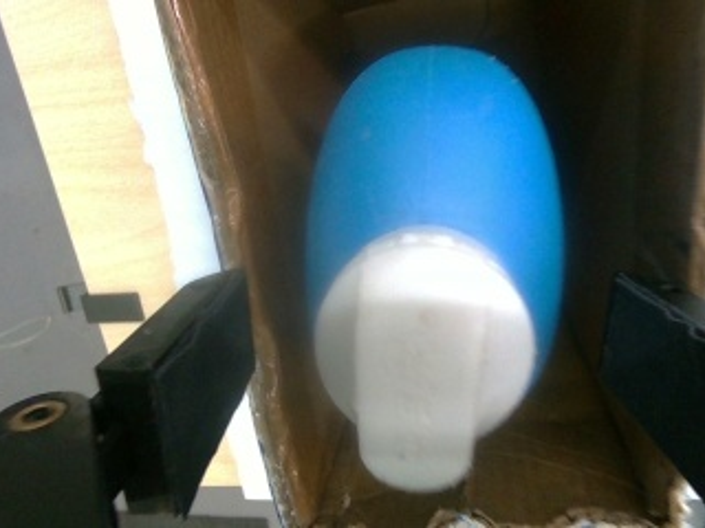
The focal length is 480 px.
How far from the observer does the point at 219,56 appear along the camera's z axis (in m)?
0.102

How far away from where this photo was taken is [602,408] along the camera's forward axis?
0.440ft

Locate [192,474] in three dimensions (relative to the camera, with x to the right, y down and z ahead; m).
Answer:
(-0.023, 0.031, 0.072)

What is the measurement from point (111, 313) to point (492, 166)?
1.087ft

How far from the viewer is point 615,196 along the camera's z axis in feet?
0.344

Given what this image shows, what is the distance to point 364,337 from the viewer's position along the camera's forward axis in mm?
54

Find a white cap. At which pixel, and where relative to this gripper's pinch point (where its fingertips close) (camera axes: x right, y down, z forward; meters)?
[430, 298], offset (-0.007, -0.004, -0.060)

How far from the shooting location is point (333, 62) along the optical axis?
0.633ft

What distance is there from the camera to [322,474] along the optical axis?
0.141 metres

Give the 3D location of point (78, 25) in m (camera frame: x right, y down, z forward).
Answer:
(-0.158, -0.138, 0.283)

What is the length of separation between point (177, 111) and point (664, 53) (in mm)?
248

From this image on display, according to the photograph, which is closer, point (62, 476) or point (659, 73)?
point (62, 476)

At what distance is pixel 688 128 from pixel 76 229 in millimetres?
343

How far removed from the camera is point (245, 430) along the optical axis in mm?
329

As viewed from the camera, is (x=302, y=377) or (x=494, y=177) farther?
(x=302, y=377)

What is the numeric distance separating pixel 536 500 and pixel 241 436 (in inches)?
9.99

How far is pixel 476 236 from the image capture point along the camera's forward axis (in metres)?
0.067

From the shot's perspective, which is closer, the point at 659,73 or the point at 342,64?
the point at 659,73
